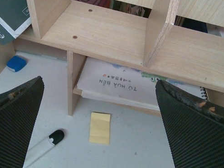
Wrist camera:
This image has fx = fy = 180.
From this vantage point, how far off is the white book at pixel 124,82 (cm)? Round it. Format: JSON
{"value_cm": 40}
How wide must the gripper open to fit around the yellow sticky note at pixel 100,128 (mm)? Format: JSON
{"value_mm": 52}
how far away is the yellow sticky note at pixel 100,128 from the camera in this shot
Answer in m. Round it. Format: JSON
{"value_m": 0.46}
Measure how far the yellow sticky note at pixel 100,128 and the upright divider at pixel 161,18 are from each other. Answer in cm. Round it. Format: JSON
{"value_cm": 32}
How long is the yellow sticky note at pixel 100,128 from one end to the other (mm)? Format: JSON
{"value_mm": 76}
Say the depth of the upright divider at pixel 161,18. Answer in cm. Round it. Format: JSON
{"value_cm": 25}
